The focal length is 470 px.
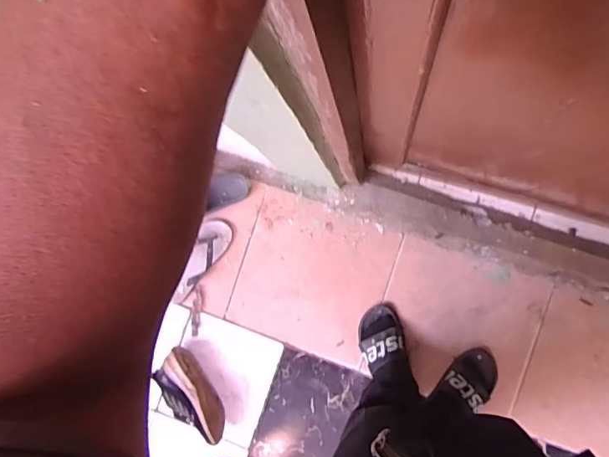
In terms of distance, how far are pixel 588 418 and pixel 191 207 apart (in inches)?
56.06

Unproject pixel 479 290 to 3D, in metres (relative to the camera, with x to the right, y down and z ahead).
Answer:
(0.475, 0.169, 1.251)

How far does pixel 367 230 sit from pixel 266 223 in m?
0.294

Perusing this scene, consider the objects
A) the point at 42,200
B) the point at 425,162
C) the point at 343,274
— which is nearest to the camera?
the point at 42,200

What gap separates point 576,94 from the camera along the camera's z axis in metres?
1.254

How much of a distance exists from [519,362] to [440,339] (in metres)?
0.212

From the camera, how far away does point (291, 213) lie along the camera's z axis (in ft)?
4.408

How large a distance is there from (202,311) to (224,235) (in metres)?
0.238

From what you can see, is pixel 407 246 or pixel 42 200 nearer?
pixel 42 200

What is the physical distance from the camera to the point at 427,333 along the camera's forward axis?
1294 mm

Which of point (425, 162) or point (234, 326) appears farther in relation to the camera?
point (234, 326)

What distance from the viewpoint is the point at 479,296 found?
4.111 feet

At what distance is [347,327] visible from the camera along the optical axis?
1322mm

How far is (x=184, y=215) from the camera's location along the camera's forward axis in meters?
0.155

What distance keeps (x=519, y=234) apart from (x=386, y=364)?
0.481 m

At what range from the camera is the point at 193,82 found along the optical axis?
0.117 metres

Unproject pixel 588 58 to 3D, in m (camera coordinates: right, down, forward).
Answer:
(0.753, -0.451, 1.201)

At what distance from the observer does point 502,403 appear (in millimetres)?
1244

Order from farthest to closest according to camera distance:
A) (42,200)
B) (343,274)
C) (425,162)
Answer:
1. (343,274)
2. (425,162)
3. (42,200)

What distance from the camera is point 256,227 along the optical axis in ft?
4.461

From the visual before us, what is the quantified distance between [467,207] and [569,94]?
1.439ft

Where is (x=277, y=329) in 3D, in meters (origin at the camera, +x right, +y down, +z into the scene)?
(-0.077, 0.289, 1.350)

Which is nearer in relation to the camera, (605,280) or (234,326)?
(605,280)
